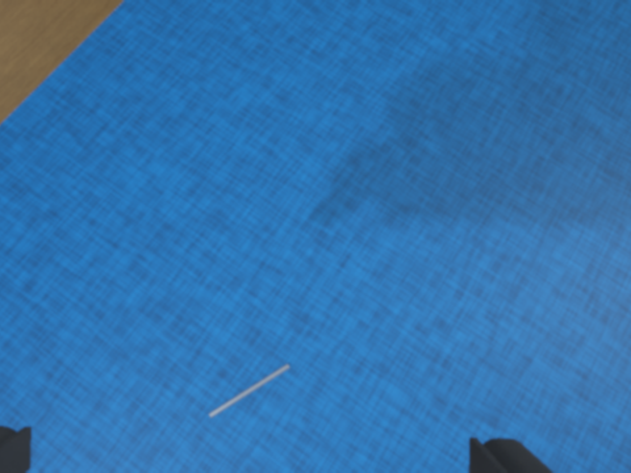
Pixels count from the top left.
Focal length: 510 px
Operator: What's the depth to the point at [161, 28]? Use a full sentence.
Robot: Measured from the camera, the point at [161, 28] is 442 mm away.
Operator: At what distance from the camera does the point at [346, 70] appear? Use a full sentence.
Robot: Looking through the camera, the point at [346, 70] is about 447 mm away.
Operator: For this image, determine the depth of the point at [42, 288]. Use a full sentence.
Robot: The camera is separated from the point at [42, 288] by 368 mm.
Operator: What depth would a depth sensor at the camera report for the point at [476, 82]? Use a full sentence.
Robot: Looking through the camera, the point at [476, 82] is about 455 mm away.
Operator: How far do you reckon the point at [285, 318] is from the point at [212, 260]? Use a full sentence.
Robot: The estimated distance from the point at [212, 260] to the point at [285, 318] is 71 mm.
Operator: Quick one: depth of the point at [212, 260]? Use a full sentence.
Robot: From the lens, the point at [212, 260] is about 386 mm away.
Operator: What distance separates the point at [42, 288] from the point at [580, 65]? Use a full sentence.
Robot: The vector from the point at [42, 288] to the point at [580, 65] has a length of 488 mm.
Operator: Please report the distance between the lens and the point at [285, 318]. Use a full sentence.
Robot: The point at [285, 318] has a depth from the camera of 379 mm.
